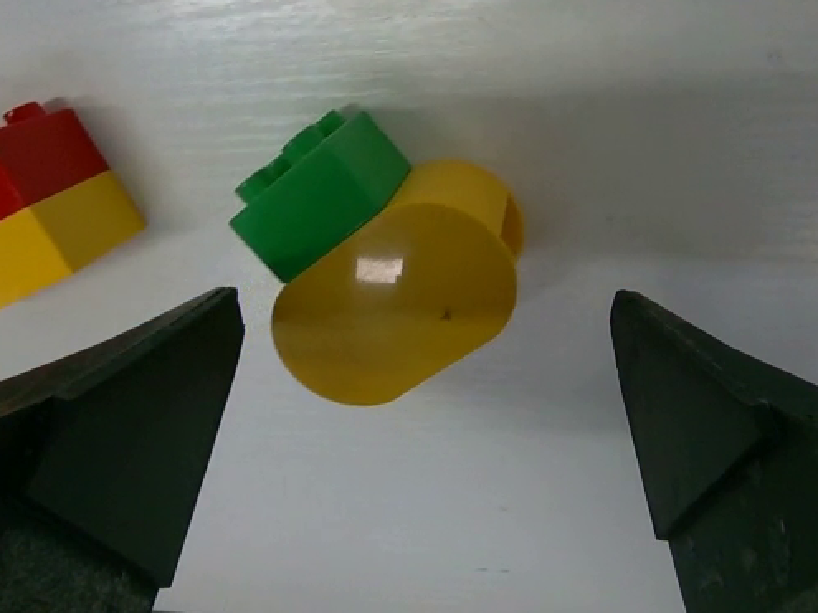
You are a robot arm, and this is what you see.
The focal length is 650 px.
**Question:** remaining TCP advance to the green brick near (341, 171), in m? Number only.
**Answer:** 0.014

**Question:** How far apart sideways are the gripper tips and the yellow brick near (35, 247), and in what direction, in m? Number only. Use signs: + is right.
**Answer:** -0.094

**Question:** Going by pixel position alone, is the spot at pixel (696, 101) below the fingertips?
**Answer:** no

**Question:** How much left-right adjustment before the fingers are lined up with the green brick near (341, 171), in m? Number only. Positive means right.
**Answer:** -0.017

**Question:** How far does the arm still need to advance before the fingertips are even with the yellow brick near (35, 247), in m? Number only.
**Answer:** 0.014

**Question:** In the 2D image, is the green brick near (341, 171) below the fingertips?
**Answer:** no

